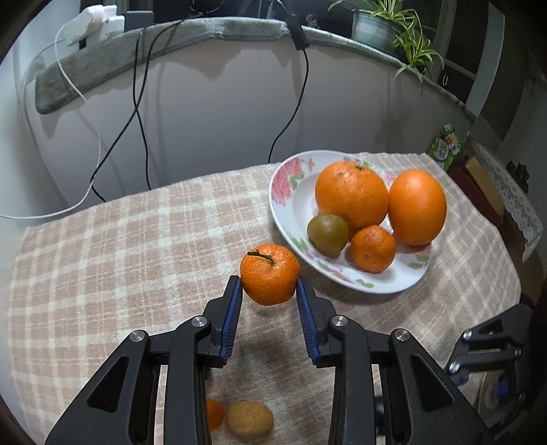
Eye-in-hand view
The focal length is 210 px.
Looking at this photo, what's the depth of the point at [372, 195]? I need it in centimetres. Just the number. 16
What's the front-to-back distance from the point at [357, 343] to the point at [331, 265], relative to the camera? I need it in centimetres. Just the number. 9
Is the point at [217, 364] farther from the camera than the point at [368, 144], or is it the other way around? point at [368, 144]
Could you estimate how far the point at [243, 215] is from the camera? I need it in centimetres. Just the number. 21
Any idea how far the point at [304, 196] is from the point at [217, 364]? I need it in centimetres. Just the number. 18
